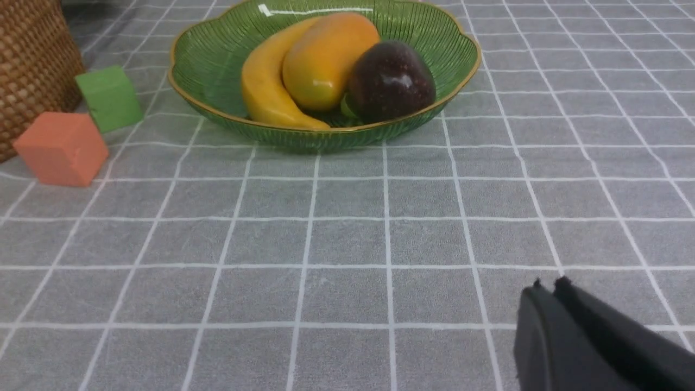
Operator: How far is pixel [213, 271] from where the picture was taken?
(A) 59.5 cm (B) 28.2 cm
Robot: B
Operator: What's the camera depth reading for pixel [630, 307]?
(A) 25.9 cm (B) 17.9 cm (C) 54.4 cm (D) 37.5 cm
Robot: A
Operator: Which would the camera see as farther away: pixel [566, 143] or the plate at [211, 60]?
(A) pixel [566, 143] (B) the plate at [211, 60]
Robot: B
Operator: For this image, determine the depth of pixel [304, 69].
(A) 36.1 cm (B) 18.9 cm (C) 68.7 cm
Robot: A
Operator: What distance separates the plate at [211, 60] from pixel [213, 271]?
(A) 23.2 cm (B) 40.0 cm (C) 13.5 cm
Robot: A
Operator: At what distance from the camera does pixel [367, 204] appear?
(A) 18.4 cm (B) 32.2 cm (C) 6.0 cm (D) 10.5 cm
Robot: B
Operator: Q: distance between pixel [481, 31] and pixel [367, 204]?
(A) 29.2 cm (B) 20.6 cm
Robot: A
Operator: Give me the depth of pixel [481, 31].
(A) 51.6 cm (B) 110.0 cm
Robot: A
